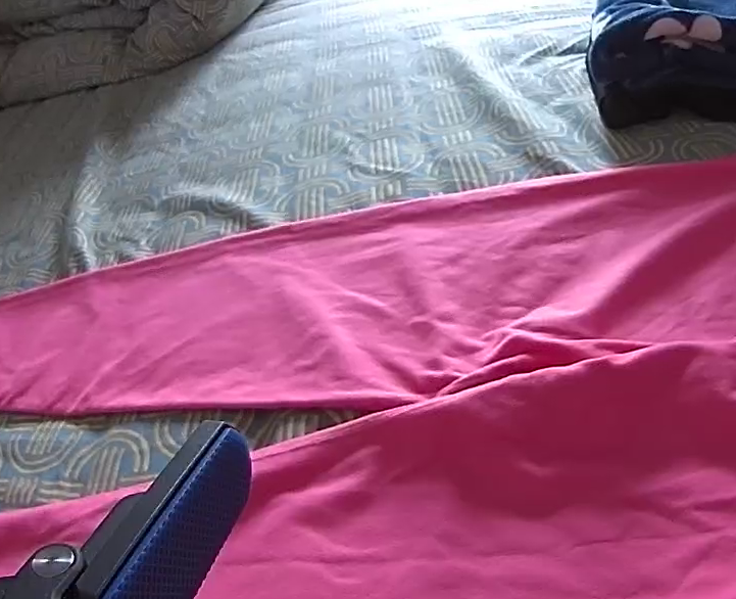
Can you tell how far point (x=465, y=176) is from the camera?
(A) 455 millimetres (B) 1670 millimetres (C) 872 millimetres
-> A
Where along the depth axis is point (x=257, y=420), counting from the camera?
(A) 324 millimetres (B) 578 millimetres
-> A
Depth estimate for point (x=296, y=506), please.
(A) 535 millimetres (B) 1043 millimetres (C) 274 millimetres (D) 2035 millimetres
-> C
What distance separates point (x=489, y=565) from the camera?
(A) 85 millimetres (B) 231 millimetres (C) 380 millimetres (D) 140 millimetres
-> B
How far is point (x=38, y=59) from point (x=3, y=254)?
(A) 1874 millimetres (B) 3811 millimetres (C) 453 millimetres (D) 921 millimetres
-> C
